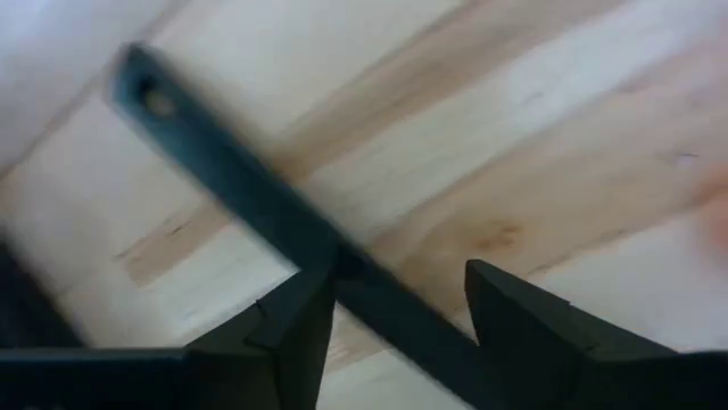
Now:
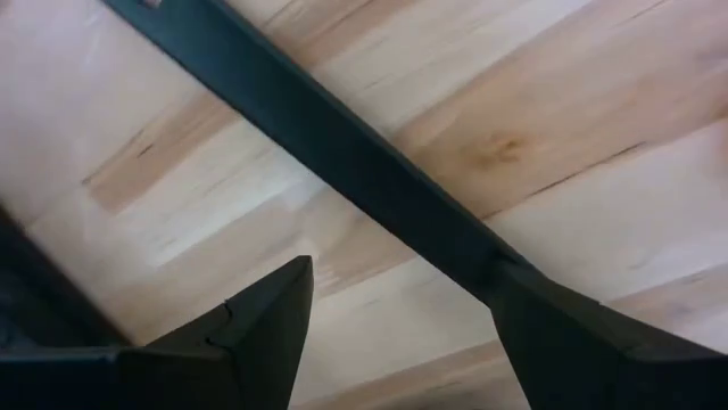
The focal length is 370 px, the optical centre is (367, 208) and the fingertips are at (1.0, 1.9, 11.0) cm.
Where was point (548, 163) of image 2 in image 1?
[543, 246]
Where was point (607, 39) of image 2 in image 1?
[589, 139]
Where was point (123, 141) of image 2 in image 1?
[158, 222]
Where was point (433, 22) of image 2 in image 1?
[431, 129]
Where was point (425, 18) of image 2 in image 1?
[423, 127]
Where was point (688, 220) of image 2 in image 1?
[681, 298]
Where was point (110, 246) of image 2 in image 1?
[135, 317]
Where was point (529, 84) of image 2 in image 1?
[521, 177]
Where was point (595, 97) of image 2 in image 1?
[581, 188]
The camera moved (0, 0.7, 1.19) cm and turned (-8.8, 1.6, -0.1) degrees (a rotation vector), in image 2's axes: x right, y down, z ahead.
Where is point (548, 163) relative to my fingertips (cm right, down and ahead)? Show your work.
Same point in image 1: (543, 246)
Lens distortion: small
Corrected for the turn = (543, 246) rotated by (8.8, -1.6, 0.1) degrees = (530, 189)
Shift in y = 189 - 163 = 26 px
Pixels from centre = 189 - 208 = -19 px
Depth = (focal length × move down - pixels from centre × move ahead) / shift = (370 × 0.7 - (-19) × 1.19) / 26 = (259 - (-22.61)) / 26 = 281.61 / 26 = 10.8 cm
Right of the camera = (x - centre x) × depth / focal length = (548 - 367) × 10.8 / 370 = 5.3 cm
Down from the camera = (y - centre y) × depth / focal length = (163 - 208) × 10.8 / 370 = -1.3 cm
Offset = (right, down, depth) - fingertips = (5.3, -1.3, 10.8) - (1.0, 1.9, 11.0) = (4.3, -3.2, -0.2) cm
Would the fingertips close on that exact spot? no
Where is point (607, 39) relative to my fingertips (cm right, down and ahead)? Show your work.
Same point in image 1: (589, 139)
Lens distortion: small
Corrected for the turn = (589, 139) rotated by (8.8, -1.6, 0.1) degrees = (584, 80)
Shift in y = 80 - 39 = 41 px
Pixels from centre = 80 - 208 = -128 px
Depth = (focal length × move down - pixels from centre × move ahead) / shift = (370 × 0.7 - (-128) × 1.19) / 41 = (259 - (-152.32)) / 41 = 411.32 / 41 = 10.0 cm
Right of the camera = (x - centre x) × depth / focal length = (607 - 367) × 10.0 / 370 = 6.5 cm
Down from the camera = (y - centre y) × depth / focal length = (39 - 208) × 10.0 / 370 = -4.6 cm
Offset = (right, down, depth) - fingertips = (6.5, -4.6, 10.0) - (1.0, 1.9, 11.0) = (5.5, -6.5, -1.0) cm
Would the fingertips close on that exact spot? no
